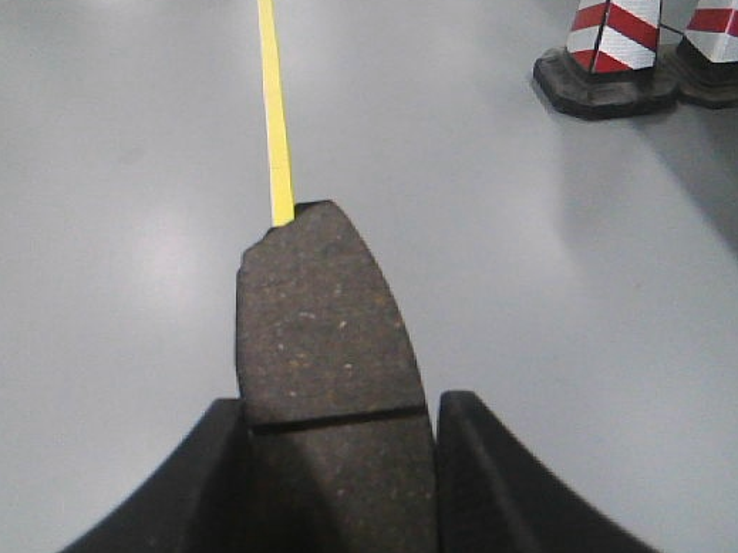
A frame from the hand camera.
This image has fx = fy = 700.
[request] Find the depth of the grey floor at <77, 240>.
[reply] 1.68 m.
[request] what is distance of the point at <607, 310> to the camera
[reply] 1.47 m.
